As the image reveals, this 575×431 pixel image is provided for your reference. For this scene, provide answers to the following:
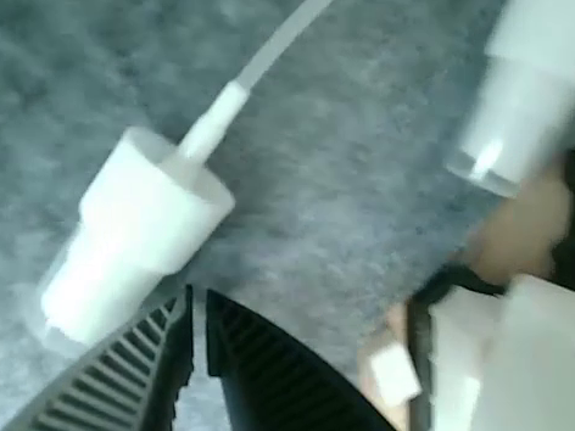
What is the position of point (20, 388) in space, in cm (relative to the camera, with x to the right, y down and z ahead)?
(-6.9, 4.5, 13.8)

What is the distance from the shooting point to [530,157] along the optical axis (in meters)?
0.136

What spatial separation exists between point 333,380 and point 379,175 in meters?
0.066

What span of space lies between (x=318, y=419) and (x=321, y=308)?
69 millimetres

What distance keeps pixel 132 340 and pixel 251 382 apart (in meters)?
0.026

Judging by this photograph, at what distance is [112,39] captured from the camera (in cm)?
11.6

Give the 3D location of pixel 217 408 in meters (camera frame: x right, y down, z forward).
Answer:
(-0.019, 0.053, 0.150)

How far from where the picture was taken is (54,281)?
128mm

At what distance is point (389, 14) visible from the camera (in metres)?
0.132

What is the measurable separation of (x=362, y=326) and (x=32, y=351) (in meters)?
0.091

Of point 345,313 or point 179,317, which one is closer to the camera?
point 179,317

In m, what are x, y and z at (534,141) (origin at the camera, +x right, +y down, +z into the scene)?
(0.058, -0.017, 0.134)

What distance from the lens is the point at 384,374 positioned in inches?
6.70

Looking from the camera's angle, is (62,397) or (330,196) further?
(330,196)

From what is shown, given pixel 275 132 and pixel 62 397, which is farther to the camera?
pixel 275 132

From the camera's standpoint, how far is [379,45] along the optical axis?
13.4 cm

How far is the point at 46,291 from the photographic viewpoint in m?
0.129

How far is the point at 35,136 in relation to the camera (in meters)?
0.118

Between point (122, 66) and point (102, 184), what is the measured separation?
0.026 meters

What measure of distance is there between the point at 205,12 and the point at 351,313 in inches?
3.59

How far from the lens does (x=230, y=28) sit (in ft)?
0.403
